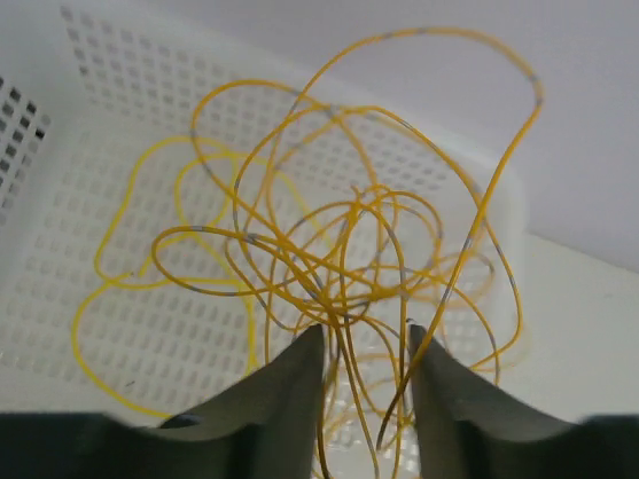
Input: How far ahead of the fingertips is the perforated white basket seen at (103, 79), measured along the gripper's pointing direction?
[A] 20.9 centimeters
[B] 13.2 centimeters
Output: [A]
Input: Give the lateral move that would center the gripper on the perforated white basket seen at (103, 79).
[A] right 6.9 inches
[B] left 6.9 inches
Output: [B]
